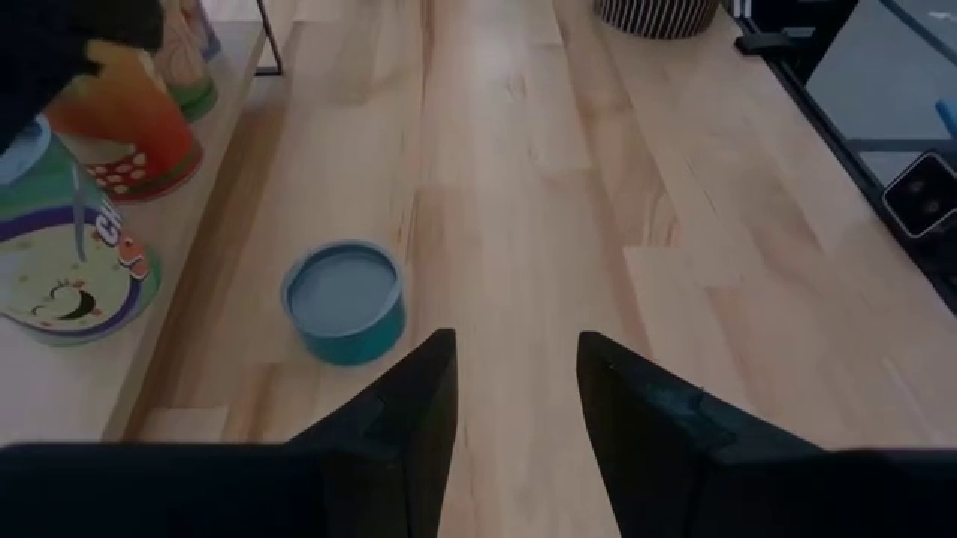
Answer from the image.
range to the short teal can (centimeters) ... 26
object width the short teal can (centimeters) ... 6
